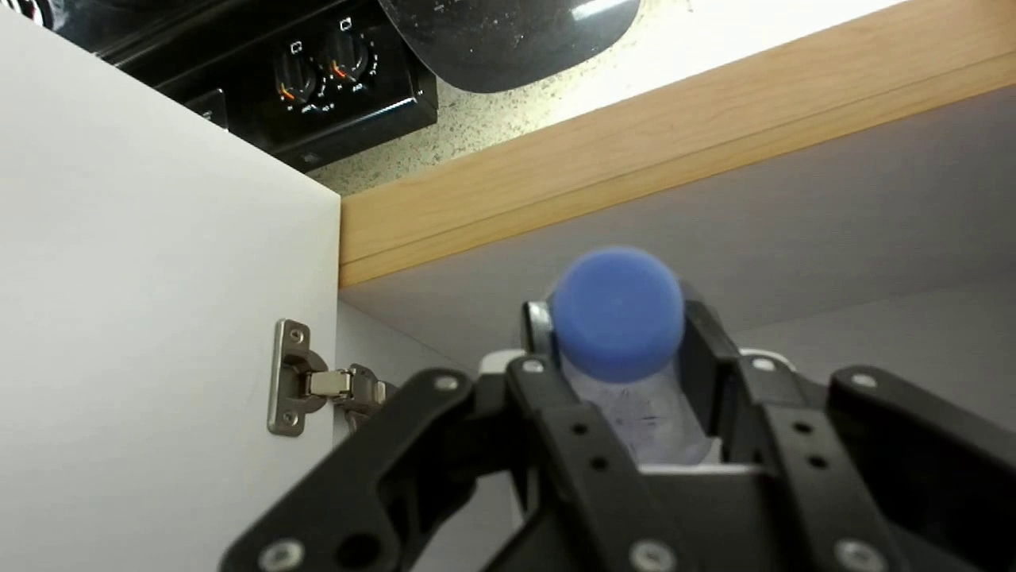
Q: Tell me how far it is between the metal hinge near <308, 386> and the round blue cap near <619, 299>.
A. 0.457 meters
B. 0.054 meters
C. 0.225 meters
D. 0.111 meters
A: C
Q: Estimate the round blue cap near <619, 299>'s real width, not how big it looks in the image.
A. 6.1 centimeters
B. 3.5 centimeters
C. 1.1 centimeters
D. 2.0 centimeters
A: B
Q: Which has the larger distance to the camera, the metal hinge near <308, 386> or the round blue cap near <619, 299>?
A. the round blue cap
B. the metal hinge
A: B
